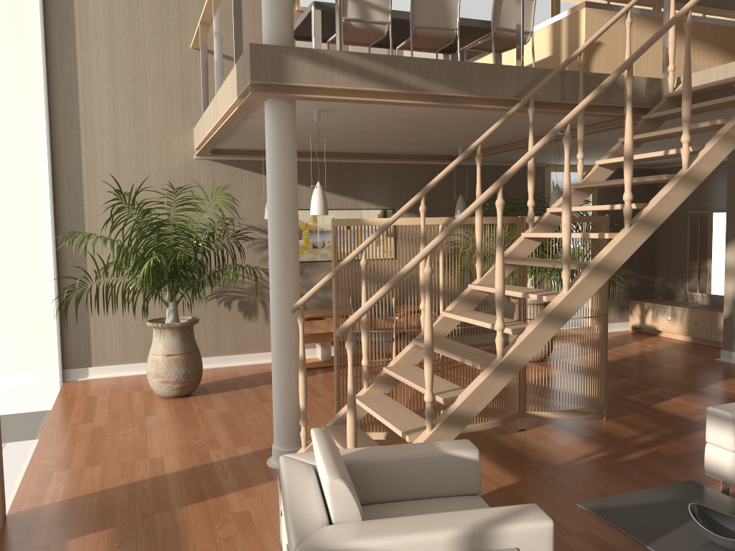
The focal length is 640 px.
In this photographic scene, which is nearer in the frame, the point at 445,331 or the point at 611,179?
the point at 445,331

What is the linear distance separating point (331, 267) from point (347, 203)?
2.67 feet

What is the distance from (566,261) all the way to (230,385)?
13.3ft

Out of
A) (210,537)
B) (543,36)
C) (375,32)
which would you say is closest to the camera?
(210,537)

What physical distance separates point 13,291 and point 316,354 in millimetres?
4046

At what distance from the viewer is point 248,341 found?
24.4 feet

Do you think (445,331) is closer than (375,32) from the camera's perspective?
Yes

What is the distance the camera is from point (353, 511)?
7.22ft

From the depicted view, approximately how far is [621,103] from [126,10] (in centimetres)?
511

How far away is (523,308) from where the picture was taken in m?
4.84

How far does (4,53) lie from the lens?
13.9 feet

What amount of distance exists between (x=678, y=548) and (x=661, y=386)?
157 inches

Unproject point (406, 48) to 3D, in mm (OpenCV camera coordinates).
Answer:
(344, -2000, 5605)

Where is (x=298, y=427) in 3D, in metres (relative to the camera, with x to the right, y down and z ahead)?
(-0.46, 1.01, 4.24)

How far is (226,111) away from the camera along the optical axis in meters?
4.79

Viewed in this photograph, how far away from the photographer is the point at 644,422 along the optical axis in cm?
504

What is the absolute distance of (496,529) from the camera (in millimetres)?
2127

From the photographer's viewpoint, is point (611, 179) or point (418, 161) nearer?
point (418, 161)

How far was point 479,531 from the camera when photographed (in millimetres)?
2113

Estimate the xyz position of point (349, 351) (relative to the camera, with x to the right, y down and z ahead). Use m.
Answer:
(-0.08, 0.36, 3.07)

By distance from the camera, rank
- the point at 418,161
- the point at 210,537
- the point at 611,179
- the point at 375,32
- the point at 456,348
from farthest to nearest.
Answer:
the point at 611,179 → the point at 418,161 → the point at 375,32 → the point at 456,348 → the point at 210,537

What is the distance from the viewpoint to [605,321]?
5.03 m

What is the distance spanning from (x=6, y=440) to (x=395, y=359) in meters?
2.39
